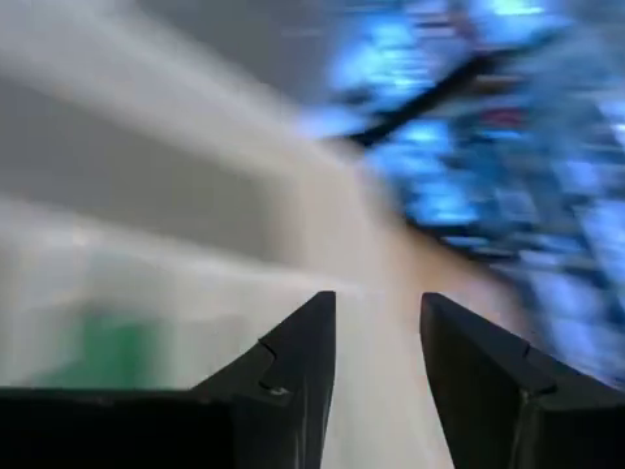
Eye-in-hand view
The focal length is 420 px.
Operator: What's nearer the camera in this picture, the spot at x=349, y=370 or the spot at x=621, y=154? Use a full sentence.
Robot: Looking at the spot at x=349, y=370 and the spot at x=621, y=154, what sits nearer the lens is the spot at x=349, y=370.
Operator: Seen from the camera, which is farther off, the spot at x=280, y=213 or the spot at x=113, y=304? Use a full sentence.
Robot: Depth comparison of the spot at x=280, y=213 and the spot at x=113, y=304: the farther is the spot at x=280, y=213.
Operator: How far do you reckon the spot at x=94, y=282 is from the spot at x=280, y=213? Reply in plain English.
Robot: Straight-line distance, the spot at x=94, y=282 to the spot at x=280, y=213: 149 mm.
Operator: Tell me how far into the scene the spot at x=7, y=147 sits, measured from the camera. Use a full sentence.
Robot: Relative to the camera, the spot at x=7, y=147 sits at a depth of 194 mm.
Operator: Along the viewing direction, how far away is the spot at x=52, y=26? Use a full sentence.
Robot: The spot at x=52, y=26 appears at a camera distance of 205 mm.
Operator: Work out how far the spot at x=94, y=282 is from the camera's viewpoint. Use a full sentence.
Robot: From the viewpoint of this photo, the spot at x=94, y=282 is 196 mm away.
Operator: For the log: distance between the spot at x=52, y=26 and the spot at x=7, y=147? Use a full sentence.
Robot: The distance from the spot at x=52, y=26 to the spot at x=7, y=147 is 63 mm.
